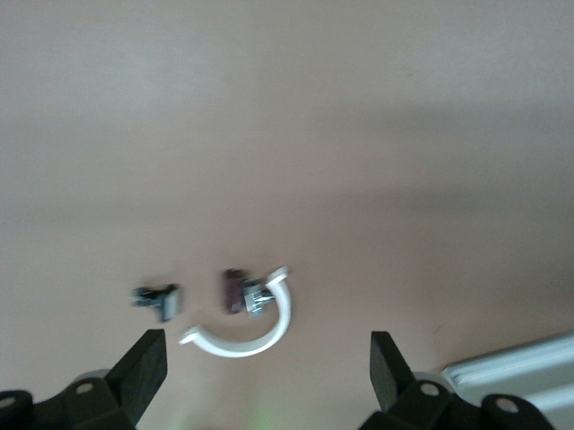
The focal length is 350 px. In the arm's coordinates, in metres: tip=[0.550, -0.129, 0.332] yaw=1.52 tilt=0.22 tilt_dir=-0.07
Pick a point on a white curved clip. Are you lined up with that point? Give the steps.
White curved clip: pixel (198, 335)
Where the gripper would land: (282, 192)
Gap right in the image ~ -0.136 m
Gap up in the image ~ -0.226 m
Image right, in the arm's axes = (cos(yaw), sin(yaw)) = (cos(1.52), sin(1.52)) = (0.051, 0.999)
Image up, in the arm's axes = (-sin(yaw), cos(yaw)) = (-0.999, 0.051)
Move = gap right * image right + gap up * image up = -0.136 * (0.051, 0.999) + (-0.226) * (-0.999, 0.051) = (0.219, -0.147) m
Target = tip + move = (0.550, -0.129) + (0.219, -0.147) = (0.769, -0.276) m
Length of the move = sqrt(0.219**2 + (-0.147)**2) = 0.264 m
Lined up (within 0.02 m)? 0.264 >= 0.02, so no
